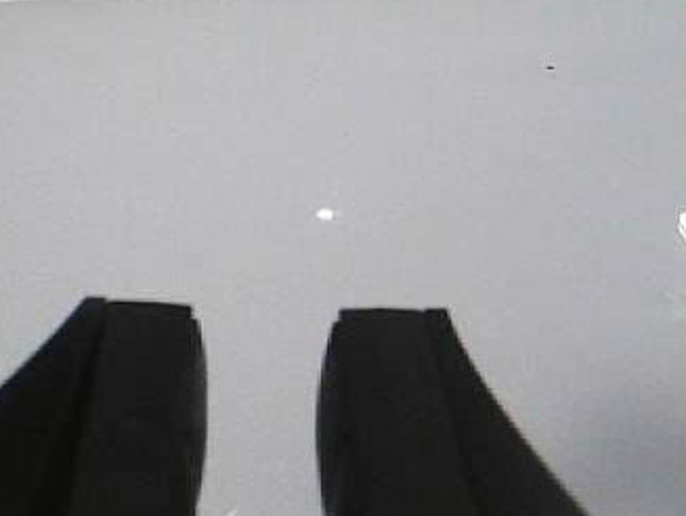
**which of the surface at (x=26, y=439) and the surface at (x=294, y=124) does the camera see from farther away**
surface at (x=294, y=124)

**Which is closer: the surface at (x=655, y=273), the surface at (x=24, y=149)?**
surface at (x=655, y=273)

**Looking at this photo, what's the depth of the surface at (x=110, y=45)? (Unit: millimeters) Digits only.**
725

**Does the camera see the surface at (x=252, y=105) from a shorter distance than the surface at (x=147, y=282)? (Y/N)**
N

**So how far is the surface at (x=26, y=439) from the surface at (x=294, y=124)? (Unit: millimeters) Digits only.**
564

**How distant is the surface at (x=655, y=273) from the surface at (x=24, y=149)? (Unit: millimeters) Digits only.**
367

**The surface at (x=147, y=282) is how far from the surface at (x=252, y=105)? (Unit: millimeters) Digits only.**
182

